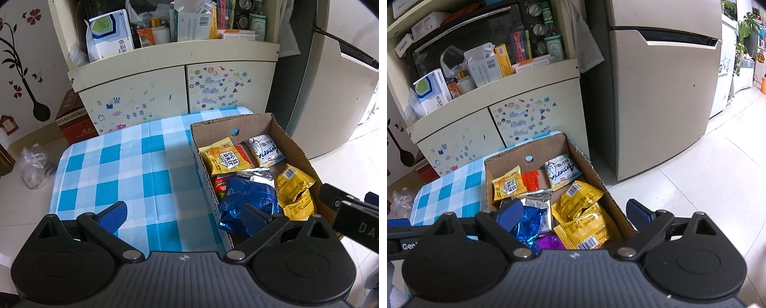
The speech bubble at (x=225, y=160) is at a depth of 11.4 inches.
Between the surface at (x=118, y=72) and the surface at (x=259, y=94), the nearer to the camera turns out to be the surface at (x=118, y=72).
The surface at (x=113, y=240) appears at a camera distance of 2.8 inches.
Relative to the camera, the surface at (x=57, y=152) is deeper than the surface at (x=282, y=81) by 14.4 inches.
